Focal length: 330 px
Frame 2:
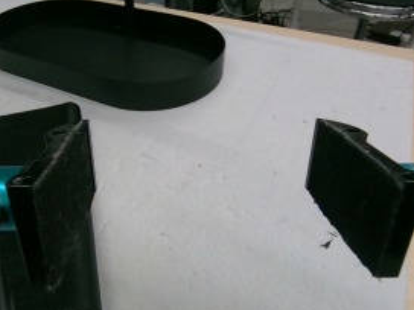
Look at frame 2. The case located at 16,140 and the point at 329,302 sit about 23.6 cm from each other.
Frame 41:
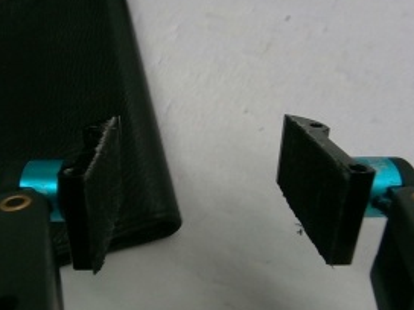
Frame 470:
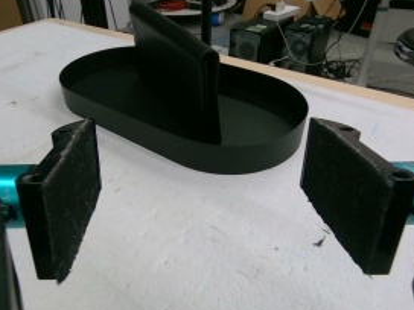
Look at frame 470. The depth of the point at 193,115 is 30.7 cm.
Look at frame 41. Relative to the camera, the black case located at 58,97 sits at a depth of 15.5 cm.
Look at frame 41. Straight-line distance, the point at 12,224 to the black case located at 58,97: 10.8 cm.
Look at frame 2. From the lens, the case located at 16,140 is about 23.9 cm away.
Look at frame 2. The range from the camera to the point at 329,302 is 18.0 cm.
